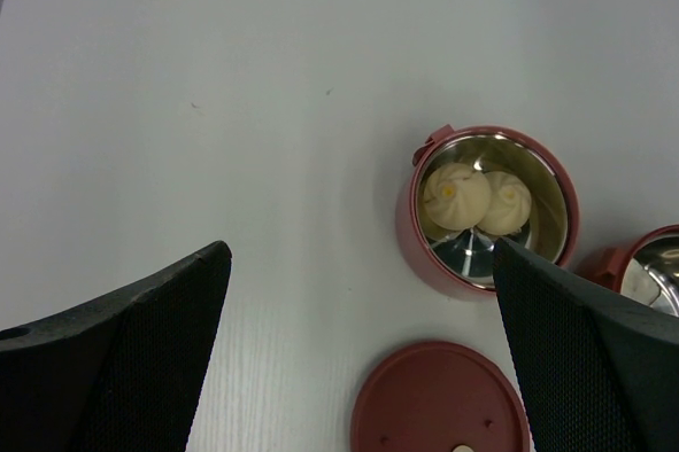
Operator: Relative to the hand, does the bowl at (547, 228) fall on the left or right?
Robot: Right for the bowl at (547, 228).
Operator: How far does the hand need to go straight ahead to be even with the red lid, in mm?
Robot: The red lid: 24 millimetres.
Operator: How far must you still advance to be level with the bowl at (547, 228), in mm?
Robot: 146 millimetres along the approach axis.
Operator: For alignment with the red lid, is a rightward move of the end effector required? (Y/N)
Robot: Y
